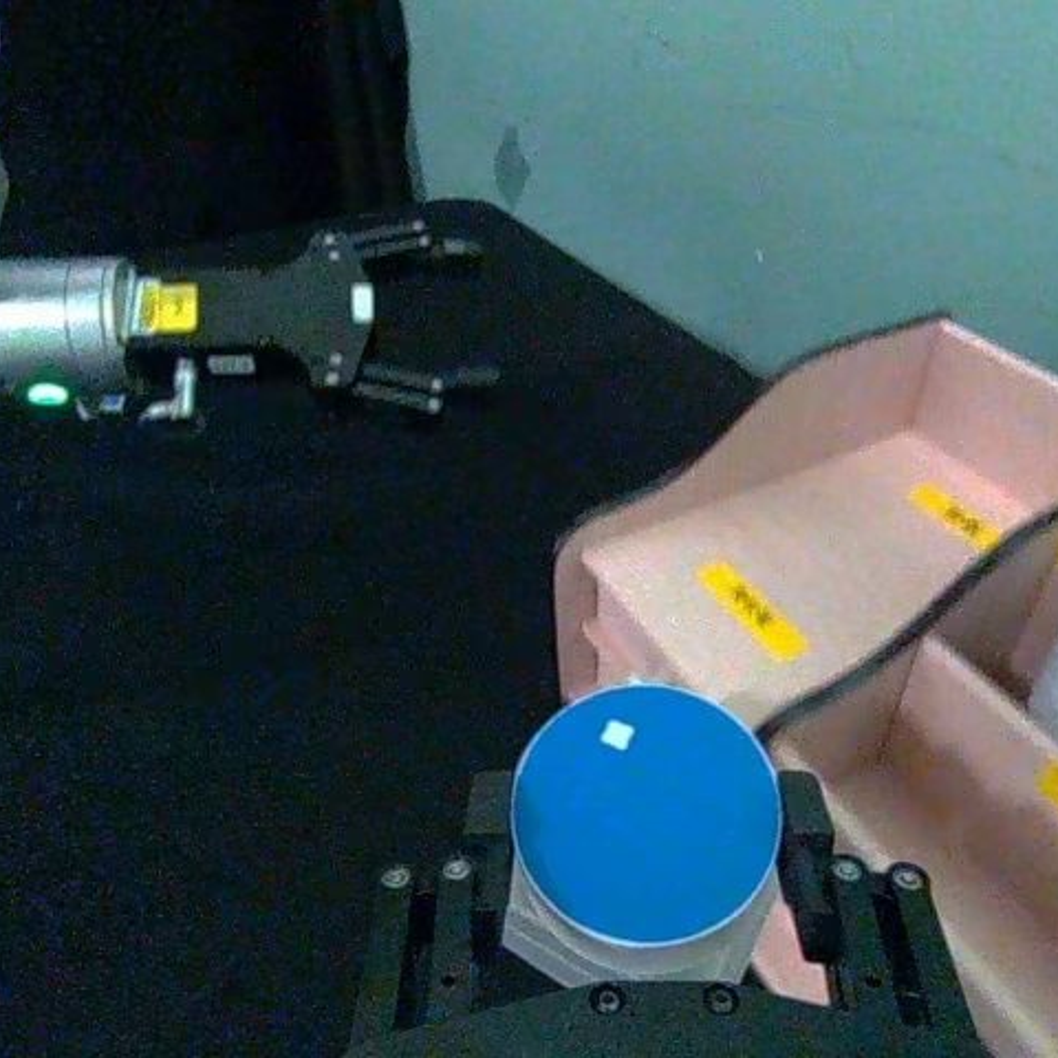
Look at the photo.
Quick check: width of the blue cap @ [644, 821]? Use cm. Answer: Close to 4.6 cm.
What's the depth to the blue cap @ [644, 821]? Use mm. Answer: 151 mm.
